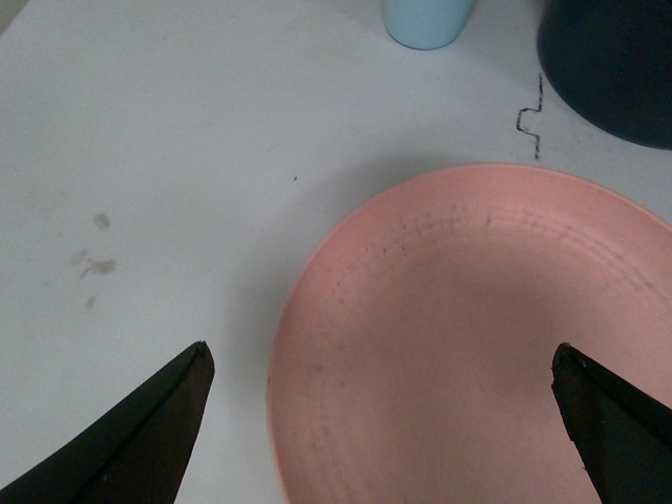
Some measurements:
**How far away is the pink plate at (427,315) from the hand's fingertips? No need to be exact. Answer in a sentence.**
Right now, the pink plate is 119 millimeters from the gripper tips.

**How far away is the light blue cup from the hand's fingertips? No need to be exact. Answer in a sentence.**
Right now, the light blue cup is 240 millimeters from the gripper tips.

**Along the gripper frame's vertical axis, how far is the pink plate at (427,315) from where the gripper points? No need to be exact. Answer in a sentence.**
The gripper's vertical error to the pink plate at (427,315), expressed in its own frame, is 63 millimeters down.

